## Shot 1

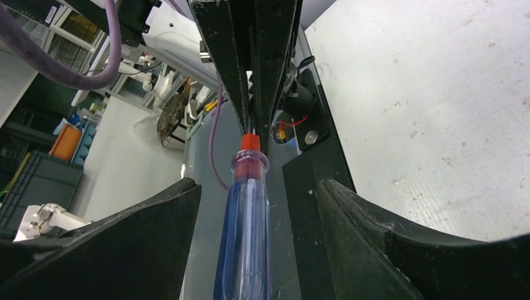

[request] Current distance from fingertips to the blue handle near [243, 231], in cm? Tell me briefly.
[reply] About 4.6cm.
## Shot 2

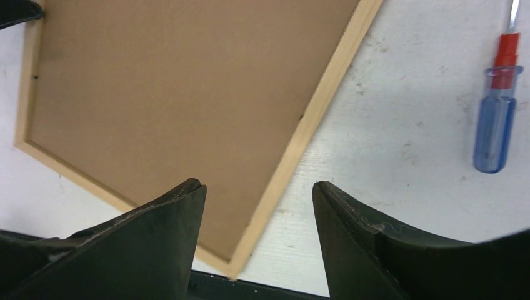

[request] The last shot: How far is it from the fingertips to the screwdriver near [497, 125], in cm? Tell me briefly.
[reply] That's about 19.5cm.
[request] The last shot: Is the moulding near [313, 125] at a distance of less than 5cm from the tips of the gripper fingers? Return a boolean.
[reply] false
